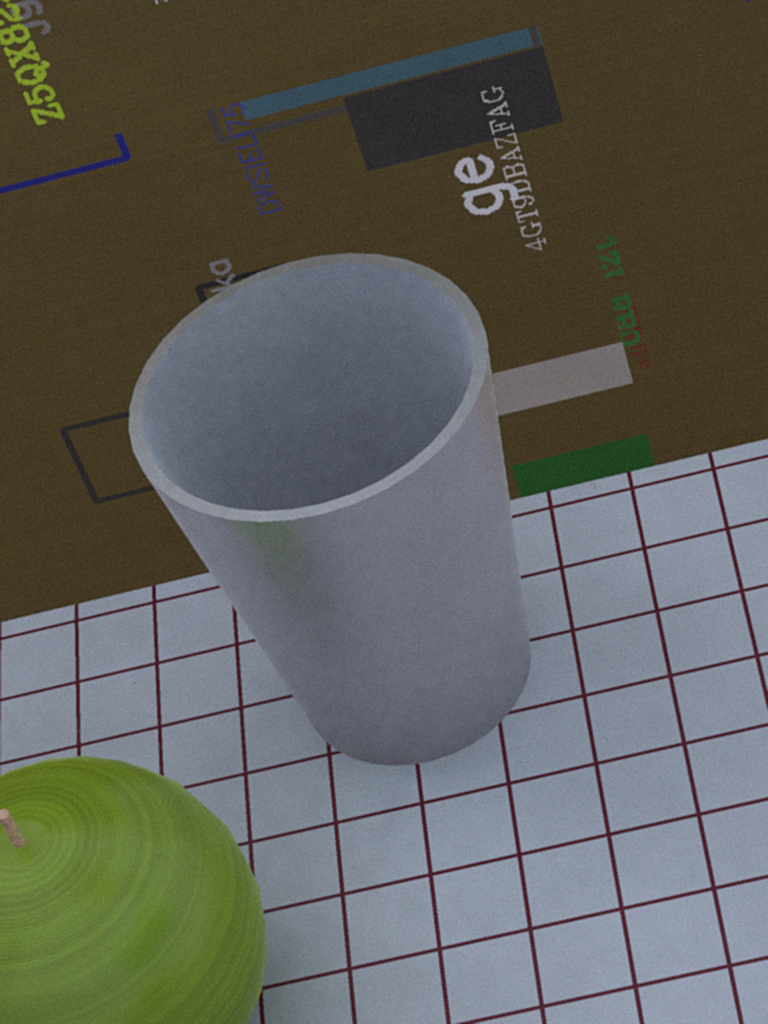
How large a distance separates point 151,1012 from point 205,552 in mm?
103

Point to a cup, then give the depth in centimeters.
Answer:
(381,562), 62.3 centimeters

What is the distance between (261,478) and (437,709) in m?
0.07

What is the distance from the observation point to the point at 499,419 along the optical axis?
1.19 meters

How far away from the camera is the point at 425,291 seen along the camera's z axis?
65.0 centimetres

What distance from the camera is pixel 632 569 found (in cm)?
71.0

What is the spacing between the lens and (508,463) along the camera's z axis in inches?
47.37

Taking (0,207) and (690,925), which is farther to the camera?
(0,207)

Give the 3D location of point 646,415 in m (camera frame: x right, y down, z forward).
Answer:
(0.106, -0.039, 1.190)

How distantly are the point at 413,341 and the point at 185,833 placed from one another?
0.13m

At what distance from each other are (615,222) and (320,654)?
19.56 inches

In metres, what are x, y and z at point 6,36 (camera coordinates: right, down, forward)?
(-0.133, -0.167, 1.030)

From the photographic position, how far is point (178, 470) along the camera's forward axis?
0.65m

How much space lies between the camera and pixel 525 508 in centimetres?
73.2

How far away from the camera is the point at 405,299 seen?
0.66 metres

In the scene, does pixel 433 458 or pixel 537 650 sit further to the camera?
pixel 537 650

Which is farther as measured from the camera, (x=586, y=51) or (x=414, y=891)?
(x=586, y=51)

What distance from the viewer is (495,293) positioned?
1136mm
